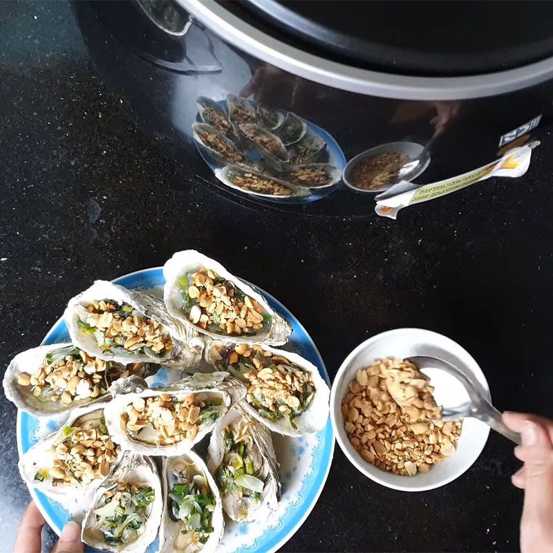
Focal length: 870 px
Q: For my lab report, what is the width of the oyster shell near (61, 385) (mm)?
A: 46 mm
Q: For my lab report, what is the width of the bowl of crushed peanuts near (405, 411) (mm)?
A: 114 mm
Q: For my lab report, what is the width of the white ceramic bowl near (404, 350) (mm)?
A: 114 mm
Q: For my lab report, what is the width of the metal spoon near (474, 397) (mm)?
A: 32 mm
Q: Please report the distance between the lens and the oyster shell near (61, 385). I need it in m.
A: 0.591 m
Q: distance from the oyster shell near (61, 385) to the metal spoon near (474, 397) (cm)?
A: 28.3 cm
